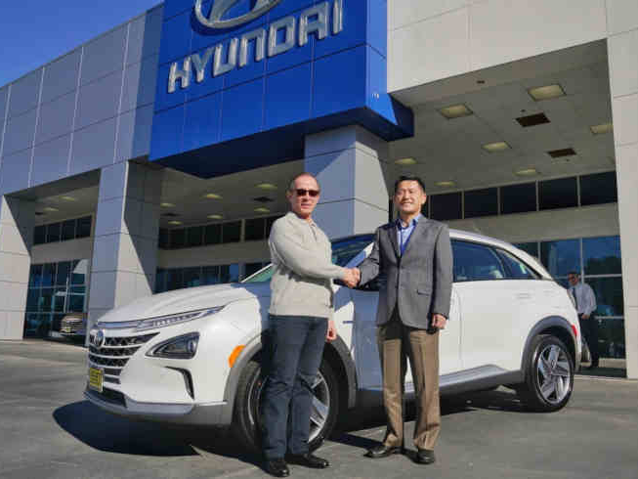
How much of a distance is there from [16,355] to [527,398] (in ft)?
38.8

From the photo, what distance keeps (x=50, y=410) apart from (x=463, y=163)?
45.1 feet

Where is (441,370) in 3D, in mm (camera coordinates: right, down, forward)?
(956, 1027, 4338)

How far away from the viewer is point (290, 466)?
11.5 ft

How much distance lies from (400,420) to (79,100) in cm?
1724

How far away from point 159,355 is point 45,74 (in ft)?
63.0

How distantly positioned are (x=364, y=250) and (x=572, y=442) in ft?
6.81

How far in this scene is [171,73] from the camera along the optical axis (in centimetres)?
1441

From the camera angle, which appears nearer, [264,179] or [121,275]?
[121,275]

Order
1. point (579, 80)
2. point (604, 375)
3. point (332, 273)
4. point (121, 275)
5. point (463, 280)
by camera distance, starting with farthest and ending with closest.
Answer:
point (121, 275) > point (579, 80) > point (604, 375) > point (463, 280) > point (332, 273)

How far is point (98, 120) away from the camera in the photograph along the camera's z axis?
17.0 metres

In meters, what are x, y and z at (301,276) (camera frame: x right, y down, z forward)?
(-0.11, 0.23, 3.54)

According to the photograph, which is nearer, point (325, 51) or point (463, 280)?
point (463, 280)

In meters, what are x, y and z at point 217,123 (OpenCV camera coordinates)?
(-2.38, -2.71, 13.12)

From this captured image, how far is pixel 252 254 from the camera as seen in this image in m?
25.8

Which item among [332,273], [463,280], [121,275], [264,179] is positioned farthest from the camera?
[264,179]

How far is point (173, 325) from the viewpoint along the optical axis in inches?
140

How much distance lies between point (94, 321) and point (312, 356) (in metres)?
13.5

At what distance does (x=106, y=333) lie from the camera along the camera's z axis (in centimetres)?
383

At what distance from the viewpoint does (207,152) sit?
13.7m

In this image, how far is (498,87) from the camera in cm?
1131

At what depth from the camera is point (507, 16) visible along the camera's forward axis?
10.3 metres

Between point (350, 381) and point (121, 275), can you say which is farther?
point (121, 275)
